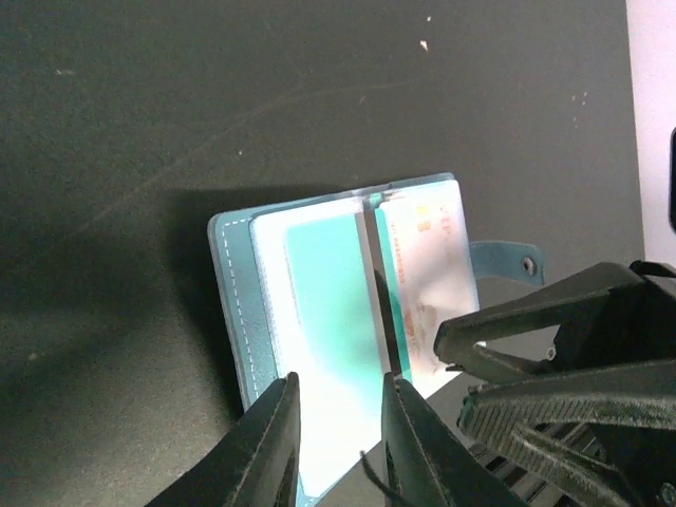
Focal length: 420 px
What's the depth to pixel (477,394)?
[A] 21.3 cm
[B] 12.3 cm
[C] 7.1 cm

[B] 12.3 cm

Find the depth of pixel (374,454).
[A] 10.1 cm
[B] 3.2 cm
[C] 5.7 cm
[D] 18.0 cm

[D] 18.0 cm

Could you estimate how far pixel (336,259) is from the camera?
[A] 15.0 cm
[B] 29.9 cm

[A] 15.0 cm

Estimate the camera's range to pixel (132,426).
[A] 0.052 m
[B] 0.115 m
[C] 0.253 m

[B] 0.115 m

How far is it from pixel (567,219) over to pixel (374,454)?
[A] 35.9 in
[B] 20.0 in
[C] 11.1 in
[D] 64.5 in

[C] 11.1 in

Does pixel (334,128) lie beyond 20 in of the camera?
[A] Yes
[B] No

[B] No

